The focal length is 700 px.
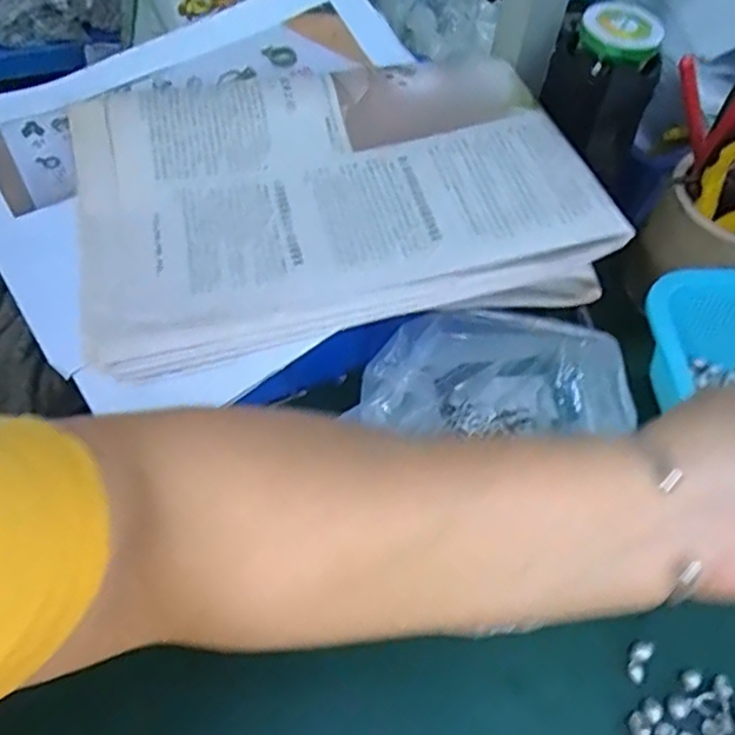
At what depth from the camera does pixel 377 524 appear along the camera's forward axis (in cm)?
22.8

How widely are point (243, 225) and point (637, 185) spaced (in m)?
0.31

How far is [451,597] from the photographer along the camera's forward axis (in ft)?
0.77

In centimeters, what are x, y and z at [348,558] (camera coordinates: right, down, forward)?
(-0.6, 6.2, 22.8)

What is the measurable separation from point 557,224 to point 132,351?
0.752 ft

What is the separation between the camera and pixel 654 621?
0.39m

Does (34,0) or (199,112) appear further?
(34,0)

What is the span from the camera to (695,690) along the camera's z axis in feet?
1.20

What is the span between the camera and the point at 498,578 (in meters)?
0.23

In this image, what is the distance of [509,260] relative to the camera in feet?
1.22

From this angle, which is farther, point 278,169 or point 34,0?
point 34,0

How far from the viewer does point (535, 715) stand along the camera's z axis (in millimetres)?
353

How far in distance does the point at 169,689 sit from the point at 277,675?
0.05 m

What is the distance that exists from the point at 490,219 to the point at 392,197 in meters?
0.06

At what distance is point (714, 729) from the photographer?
0.35 metres

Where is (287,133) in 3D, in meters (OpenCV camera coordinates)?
(-0.048, -0.142, 0.427)

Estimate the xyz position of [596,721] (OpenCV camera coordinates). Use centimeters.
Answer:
(11.5, 17.7, 35.3)

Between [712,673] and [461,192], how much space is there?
291 mm

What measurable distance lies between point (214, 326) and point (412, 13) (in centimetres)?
168.6

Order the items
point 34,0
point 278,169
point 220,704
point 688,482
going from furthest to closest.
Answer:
point 34,0, point 278,169, point 220,704, point 688,482

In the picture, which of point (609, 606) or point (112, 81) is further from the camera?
point (112, 81)

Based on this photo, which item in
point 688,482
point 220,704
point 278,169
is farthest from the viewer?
point 278,169

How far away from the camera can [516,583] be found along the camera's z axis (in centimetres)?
23.1
